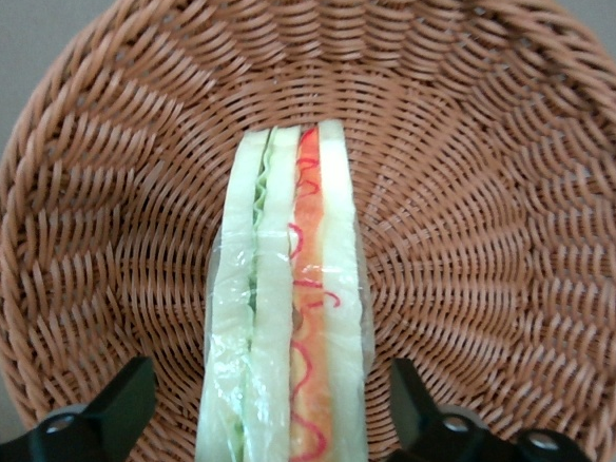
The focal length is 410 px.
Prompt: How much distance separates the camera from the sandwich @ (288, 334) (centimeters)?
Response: Looks like 13.0 cm.

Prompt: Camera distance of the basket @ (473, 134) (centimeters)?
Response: That's 21.1 cm.

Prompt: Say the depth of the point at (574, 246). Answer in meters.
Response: Its depth is about 0.200 m.

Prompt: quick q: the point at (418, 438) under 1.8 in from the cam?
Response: No.

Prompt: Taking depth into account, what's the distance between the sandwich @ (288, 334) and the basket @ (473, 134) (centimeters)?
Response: That's roughly 14.7 cm.

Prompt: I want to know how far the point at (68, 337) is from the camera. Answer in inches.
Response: It's 7.6 in away.

